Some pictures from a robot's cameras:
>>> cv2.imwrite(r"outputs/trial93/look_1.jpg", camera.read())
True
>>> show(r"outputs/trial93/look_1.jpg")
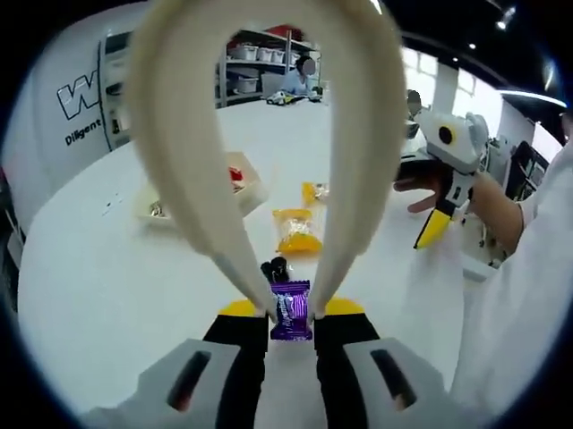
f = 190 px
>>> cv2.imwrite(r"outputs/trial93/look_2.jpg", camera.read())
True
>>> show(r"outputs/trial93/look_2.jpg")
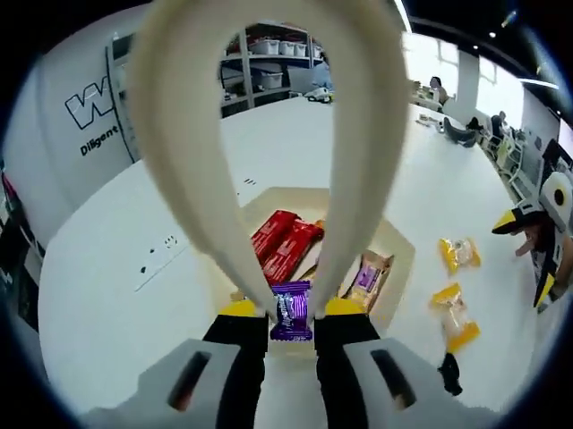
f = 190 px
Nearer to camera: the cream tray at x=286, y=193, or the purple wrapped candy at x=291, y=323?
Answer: The purple wrapped candy.
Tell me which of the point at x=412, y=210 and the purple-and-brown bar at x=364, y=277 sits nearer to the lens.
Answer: The purple-and-brown bar at x=364, y=277.
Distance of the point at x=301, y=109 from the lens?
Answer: About 30.4 inches.
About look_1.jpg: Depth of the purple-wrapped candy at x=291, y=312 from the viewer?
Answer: About 4.0 inches.
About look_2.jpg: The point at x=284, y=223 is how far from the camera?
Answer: About 8.4 inches.
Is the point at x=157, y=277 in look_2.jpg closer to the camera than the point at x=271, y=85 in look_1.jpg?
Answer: Yes.
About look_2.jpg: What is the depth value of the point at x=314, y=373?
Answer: About 4.4 inches.
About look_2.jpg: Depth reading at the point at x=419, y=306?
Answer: About 5.5 inches.
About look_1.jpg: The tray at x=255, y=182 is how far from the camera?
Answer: About 10.1 inches.
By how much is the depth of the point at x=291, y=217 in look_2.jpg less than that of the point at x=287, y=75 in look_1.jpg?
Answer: 63.6 inches.
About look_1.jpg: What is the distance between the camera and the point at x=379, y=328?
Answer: About 5.5 inches.
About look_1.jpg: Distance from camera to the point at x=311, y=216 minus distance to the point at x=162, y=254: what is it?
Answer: About 2.5 inches.
